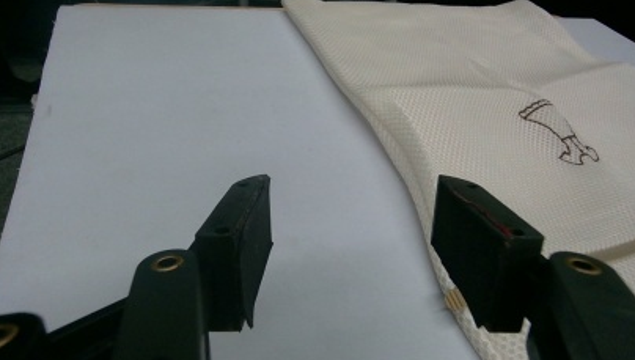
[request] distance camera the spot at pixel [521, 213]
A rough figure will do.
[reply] Estimated at 0.24 meters.
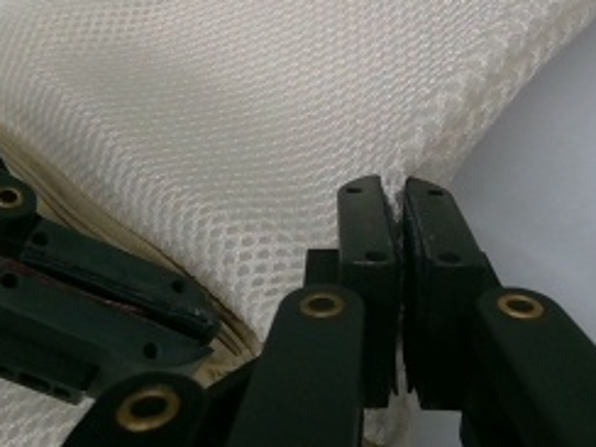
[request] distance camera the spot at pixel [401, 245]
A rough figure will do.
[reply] Estimated at 0.09 meters.
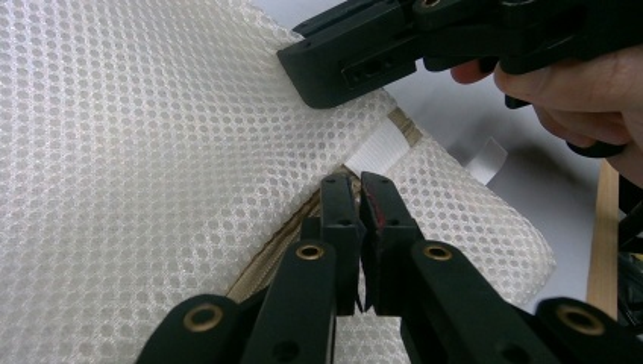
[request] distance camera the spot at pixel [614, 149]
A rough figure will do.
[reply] Estimated at 0.14 meters.
